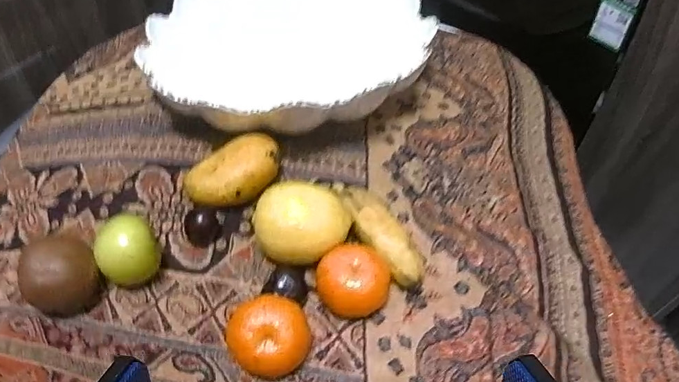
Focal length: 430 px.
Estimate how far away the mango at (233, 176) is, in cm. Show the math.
Real size ≈ 7.8 cm
Opposite edges: (195, 205), (277, 143)
Size in pixels = √((277 - 195)² + (205 - 143)²) = 103 px
Distance = focal length · real size / size in pixels = 430 · 7.8 / 103 = 32.6 cm
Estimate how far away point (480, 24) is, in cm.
51.3
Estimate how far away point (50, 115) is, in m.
0.40
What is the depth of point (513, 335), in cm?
25.0
